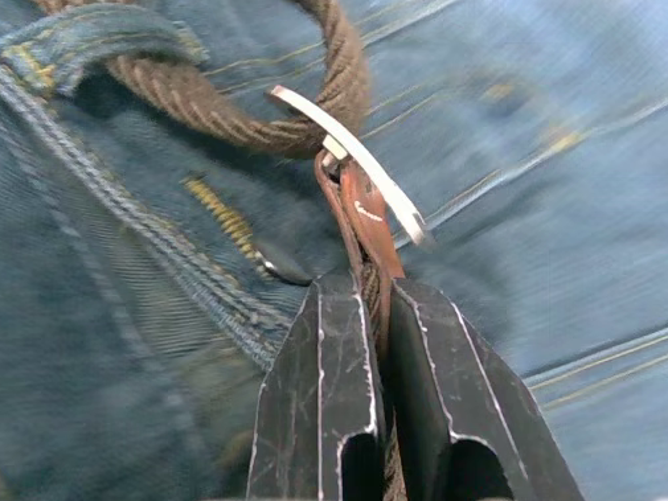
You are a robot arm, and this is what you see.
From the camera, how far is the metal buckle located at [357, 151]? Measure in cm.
10.1
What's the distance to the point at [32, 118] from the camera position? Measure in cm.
10.7
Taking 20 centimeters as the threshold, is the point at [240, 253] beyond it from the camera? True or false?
false
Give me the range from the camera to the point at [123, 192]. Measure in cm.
11.3
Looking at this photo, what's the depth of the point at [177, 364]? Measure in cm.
10.7
